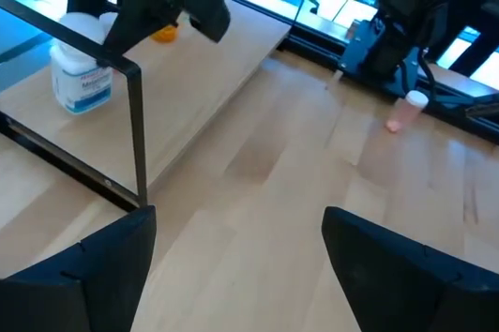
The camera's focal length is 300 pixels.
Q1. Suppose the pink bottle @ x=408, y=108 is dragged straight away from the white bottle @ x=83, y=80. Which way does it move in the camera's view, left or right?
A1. right

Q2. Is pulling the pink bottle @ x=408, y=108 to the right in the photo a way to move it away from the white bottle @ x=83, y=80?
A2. yes

